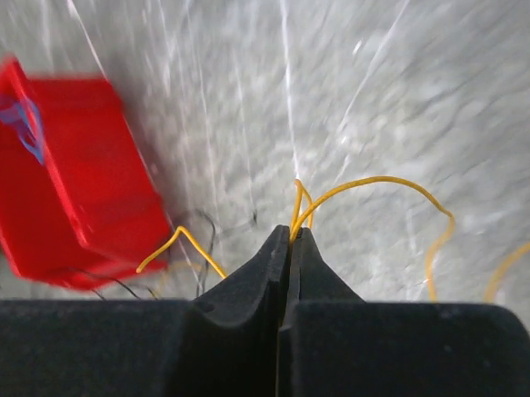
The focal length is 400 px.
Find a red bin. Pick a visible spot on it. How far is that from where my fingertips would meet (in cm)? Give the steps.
Where the fingertips would meet: pixel (292, 236), depth ≈ 14.9 cm
Red bin: pixel (72, 199), depth ≈ 27.2 cm
Ahead = object depth - fingertip depth = 27.2 - 14.9 = 12.3 cm
Right of the fingertips ≈ -15.8 cm
Down from the fingertips ≈ -1.0 cm
Straight-line distance = √(ahead² + right² + down²) = √(12.3² + (-15.8)² + (-1.0)²) = 20.0 cm
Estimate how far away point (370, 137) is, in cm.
24.2
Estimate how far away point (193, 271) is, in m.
0.343
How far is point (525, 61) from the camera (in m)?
0.197
